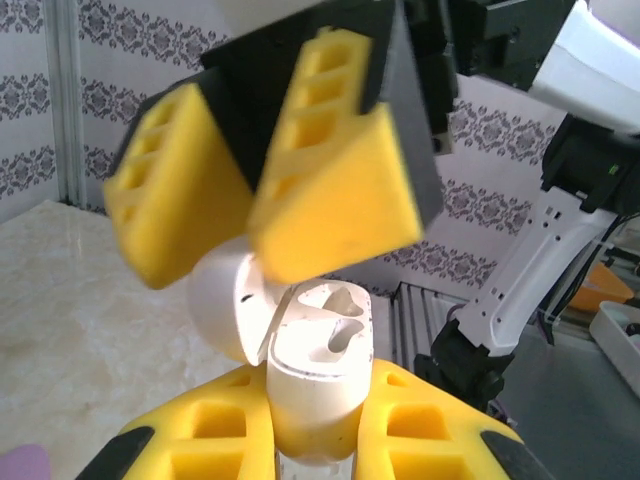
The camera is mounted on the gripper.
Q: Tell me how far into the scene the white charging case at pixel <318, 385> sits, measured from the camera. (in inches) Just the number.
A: 2.7
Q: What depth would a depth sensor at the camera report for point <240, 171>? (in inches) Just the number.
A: 5.5
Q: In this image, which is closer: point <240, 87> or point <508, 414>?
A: point <240, 87>
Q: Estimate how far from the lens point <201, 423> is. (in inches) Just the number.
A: 2.8
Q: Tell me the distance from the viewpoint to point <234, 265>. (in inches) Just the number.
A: 2.9
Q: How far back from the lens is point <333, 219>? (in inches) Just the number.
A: 3.3
